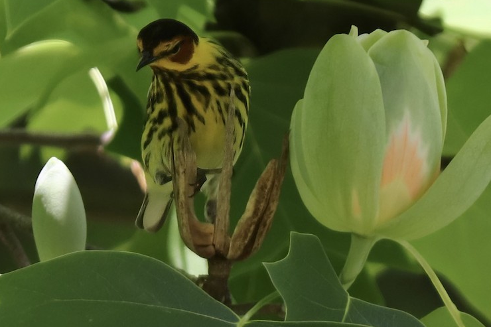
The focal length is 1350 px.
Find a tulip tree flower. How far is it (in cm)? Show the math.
Position in the image: (386, 142)
Edges: (341, 34), (424, 235)
Size in the image = sqrt((424 - 341)^2 + (235 - 34)^2) = 217 px
Actual size ≈ 5.9 cm
Distance = focal length * actual size / size in the image = 1350 * 5.9 / 217 = 36.7 cm
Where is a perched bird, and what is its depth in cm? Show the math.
Position in the image: (190, 101)
Edges: (154, 232), (195, 34)
Size in the image = sqrt((195 - 154)^2 + (232 - 34)^2) = 202 px
Actual size ≈ 7.2 cm
Distance = focal length * actual size / size in the image = 1350 * 7.2 / 202 = 48.1 cm
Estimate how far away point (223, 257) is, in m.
0.382
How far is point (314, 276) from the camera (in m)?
0.373
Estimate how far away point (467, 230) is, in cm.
59.3
